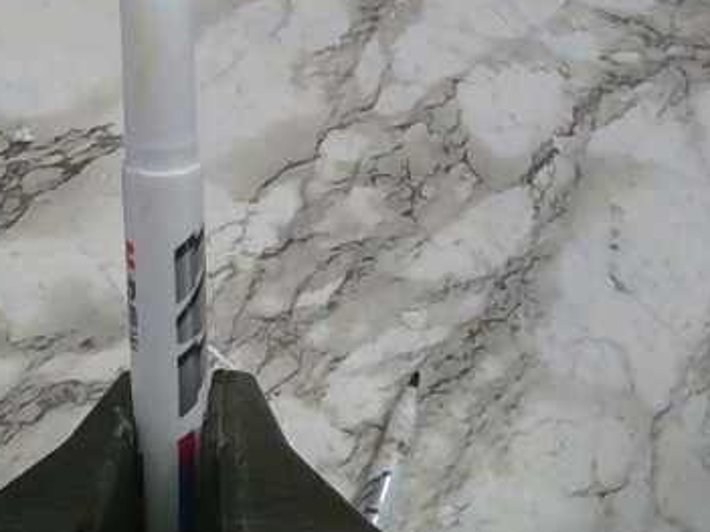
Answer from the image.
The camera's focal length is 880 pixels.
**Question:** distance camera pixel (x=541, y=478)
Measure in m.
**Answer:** approximately 0.309 m

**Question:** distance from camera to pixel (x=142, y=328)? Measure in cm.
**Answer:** approximately 10.7 cm

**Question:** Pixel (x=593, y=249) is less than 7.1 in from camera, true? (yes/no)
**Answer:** no

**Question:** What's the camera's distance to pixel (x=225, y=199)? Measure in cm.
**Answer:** approximately 30.1 cm

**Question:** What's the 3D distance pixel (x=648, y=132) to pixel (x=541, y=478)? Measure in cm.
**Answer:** approximately 18.7 cm

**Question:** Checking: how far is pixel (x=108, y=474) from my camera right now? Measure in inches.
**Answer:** approximately 3.7 in

